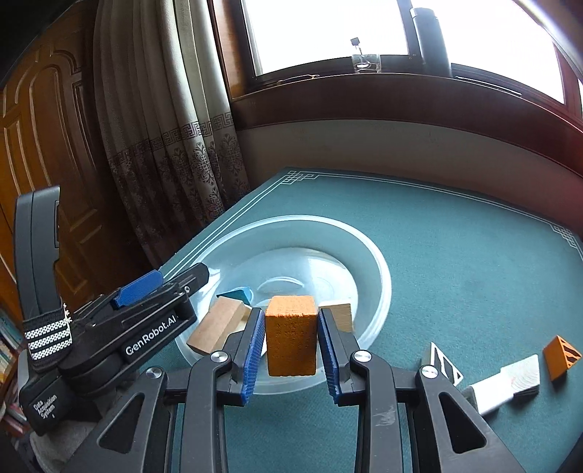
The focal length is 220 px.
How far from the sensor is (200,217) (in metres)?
0.779

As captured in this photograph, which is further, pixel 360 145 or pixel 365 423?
pixel 360 145

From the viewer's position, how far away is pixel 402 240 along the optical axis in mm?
270

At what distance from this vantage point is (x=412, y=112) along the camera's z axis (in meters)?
0.344

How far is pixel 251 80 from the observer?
55.8cm

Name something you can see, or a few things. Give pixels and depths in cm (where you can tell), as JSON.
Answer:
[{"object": "white charger", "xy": [488, 391]}, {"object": "pale cube", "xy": [336, 314]}, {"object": "black-and-white wedge", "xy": [442, 363], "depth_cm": 12.1}, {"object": "pale striped wedge", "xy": [524, 371]}, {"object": "orange block", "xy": [290, 334], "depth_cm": 10.4}, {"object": "orange striped wedge", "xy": [559, 357]}]

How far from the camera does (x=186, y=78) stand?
44.8cm

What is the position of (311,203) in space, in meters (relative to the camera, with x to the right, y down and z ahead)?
(0.033, -0.090, 0.381)

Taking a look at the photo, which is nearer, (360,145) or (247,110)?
(360,145)

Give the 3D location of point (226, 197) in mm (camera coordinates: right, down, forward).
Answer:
(-225, -198, 722)

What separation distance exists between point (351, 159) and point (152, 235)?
2.797 feet

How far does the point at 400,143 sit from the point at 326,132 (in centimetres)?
18.3

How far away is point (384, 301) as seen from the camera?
6.77 inches

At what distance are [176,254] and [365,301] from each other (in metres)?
0.299

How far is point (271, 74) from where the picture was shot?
0.521 m

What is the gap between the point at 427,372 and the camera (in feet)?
0.202

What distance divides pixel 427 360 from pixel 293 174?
47.1 cm

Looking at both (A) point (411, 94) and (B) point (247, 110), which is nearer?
(A) point (411, 94)
